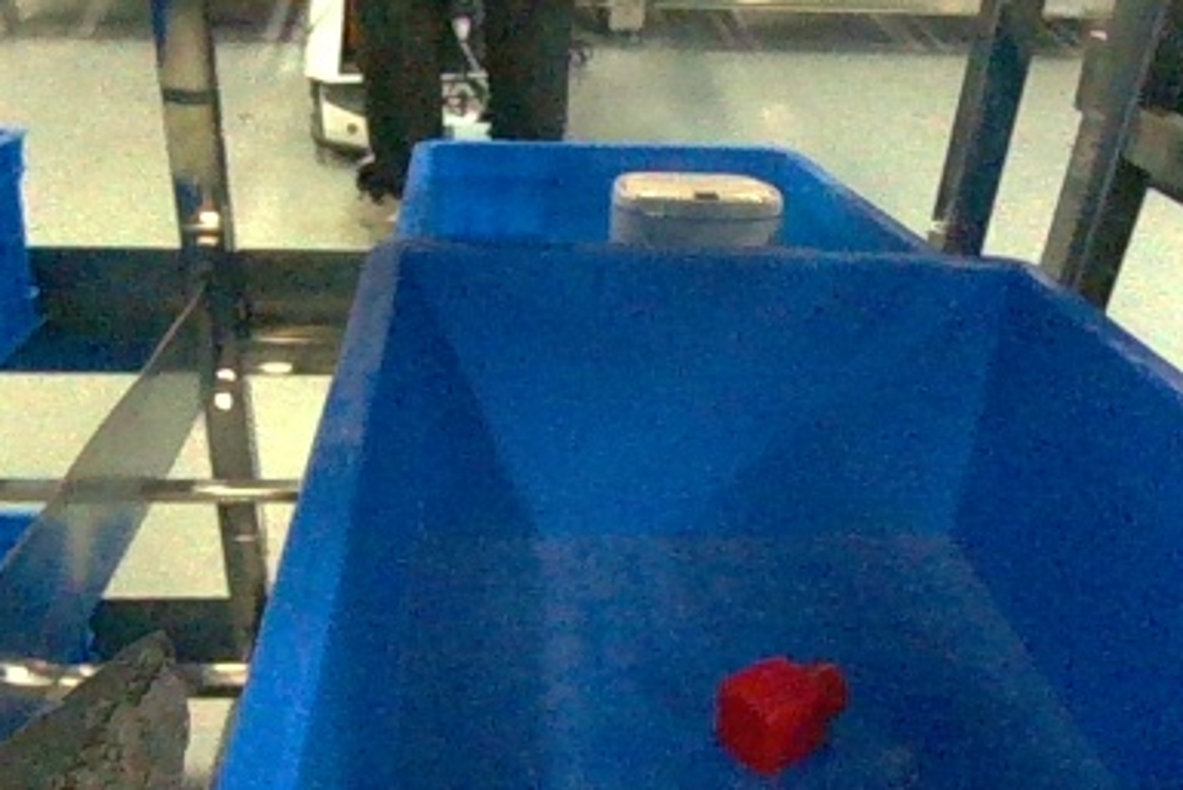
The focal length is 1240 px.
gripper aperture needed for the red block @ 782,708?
59 millimeters
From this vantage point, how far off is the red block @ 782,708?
524 millimeters
